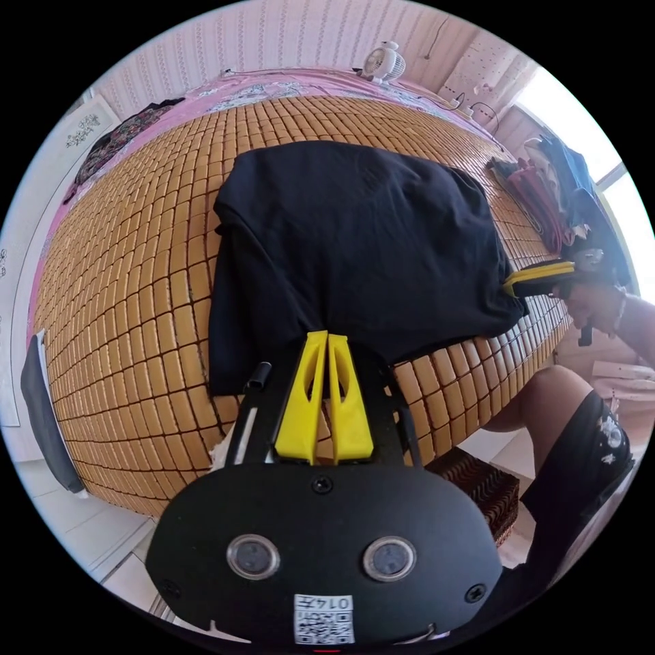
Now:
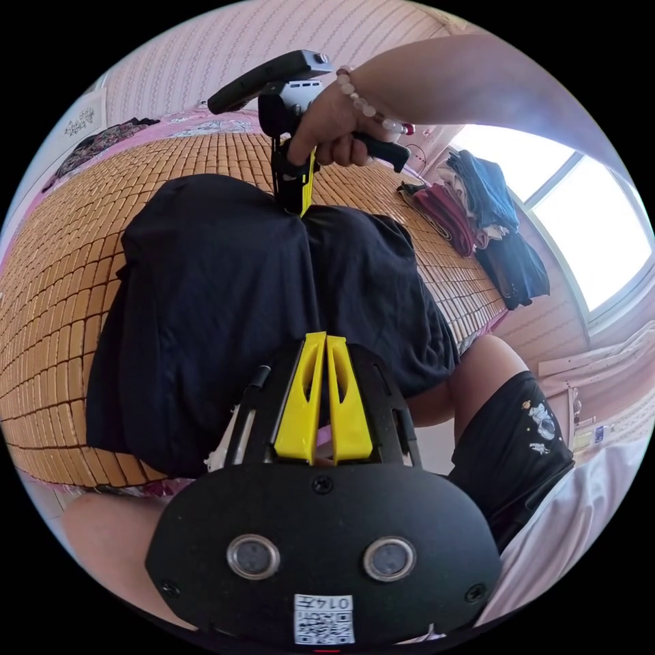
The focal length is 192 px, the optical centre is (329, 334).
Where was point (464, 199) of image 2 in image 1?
[557, 193]
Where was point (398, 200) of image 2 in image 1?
[492, 182]
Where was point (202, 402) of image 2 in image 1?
hidden
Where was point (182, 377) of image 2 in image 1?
hidden
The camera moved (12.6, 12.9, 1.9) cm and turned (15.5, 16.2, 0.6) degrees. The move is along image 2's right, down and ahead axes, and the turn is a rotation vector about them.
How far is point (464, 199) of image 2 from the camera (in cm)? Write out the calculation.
In image 1: (557, 193)
Lens distortion: too large to triangulate
Estimated depth ≈ 47.4 cm
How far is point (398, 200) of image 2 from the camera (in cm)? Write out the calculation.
In image 1: (492, 182)
Lens distortion: too large to triangulate
Estimated depth ≈ 56.9 cm
